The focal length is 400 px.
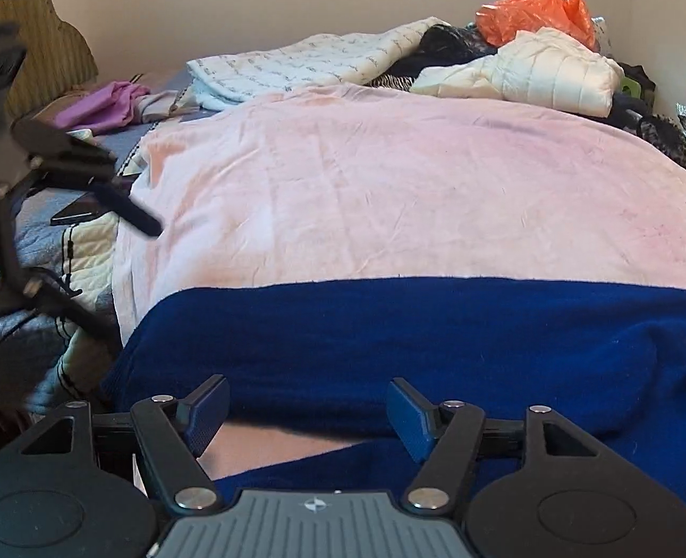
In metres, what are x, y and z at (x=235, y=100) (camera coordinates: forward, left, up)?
(0.707, 0.209, 0.356)

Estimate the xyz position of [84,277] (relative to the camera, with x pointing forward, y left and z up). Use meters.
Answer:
(0.318, 0.244, 0.003)

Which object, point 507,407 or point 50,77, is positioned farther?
point 50,77

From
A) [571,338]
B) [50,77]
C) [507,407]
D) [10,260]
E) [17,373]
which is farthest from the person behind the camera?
[50,77]

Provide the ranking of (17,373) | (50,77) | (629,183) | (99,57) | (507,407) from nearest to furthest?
(507,407)
(17,373)
(629,183)
(50,77)
(99,57)

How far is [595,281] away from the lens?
0.964 feet

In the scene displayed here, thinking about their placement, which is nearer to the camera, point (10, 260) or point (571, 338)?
point (10, 260)

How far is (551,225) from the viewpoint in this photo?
14.81 inches

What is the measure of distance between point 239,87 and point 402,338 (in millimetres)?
686

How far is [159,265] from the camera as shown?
0.303 meters

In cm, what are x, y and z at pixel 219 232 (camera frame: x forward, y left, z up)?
(32.1, 10.4, 4.0)

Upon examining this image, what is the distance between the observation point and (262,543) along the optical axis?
44 millimetres

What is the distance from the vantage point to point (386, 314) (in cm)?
26.6

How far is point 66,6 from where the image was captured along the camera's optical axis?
4.329ft

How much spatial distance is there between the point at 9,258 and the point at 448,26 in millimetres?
1109

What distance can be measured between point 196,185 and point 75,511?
0.373 meters

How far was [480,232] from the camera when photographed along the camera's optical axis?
14.03 inches

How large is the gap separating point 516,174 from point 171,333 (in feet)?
1.417

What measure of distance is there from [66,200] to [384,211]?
1.269 ft

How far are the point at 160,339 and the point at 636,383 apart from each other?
0.329 metres

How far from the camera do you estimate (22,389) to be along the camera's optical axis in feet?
1.009

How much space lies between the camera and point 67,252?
12.75 inches

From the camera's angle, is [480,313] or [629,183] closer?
[480,313]
